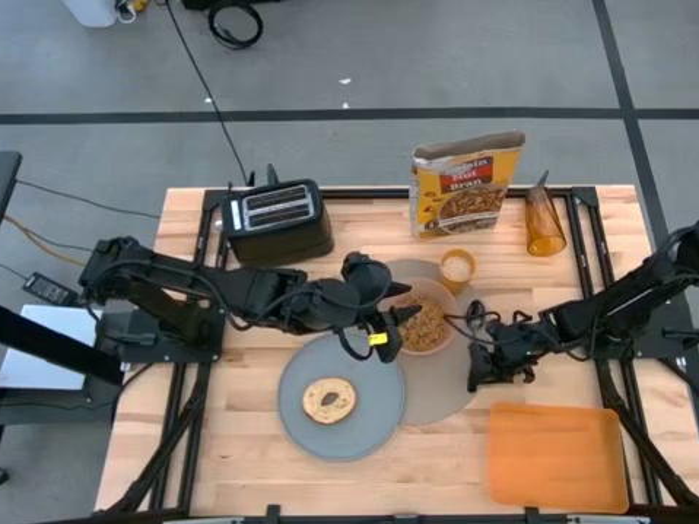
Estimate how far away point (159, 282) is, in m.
0.624
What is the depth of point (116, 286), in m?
0.650
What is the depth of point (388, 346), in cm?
64.3
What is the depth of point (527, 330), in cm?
80.5
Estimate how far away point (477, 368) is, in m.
0.869
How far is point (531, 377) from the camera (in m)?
0.960
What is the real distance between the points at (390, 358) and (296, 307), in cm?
15.3
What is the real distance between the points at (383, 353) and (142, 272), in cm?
34.3
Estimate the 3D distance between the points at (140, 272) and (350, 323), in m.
0.291
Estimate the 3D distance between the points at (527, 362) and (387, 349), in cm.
36.6
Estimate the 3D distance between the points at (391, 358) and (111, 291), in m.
0.407
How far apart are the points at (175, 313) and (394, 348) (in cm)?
46.2
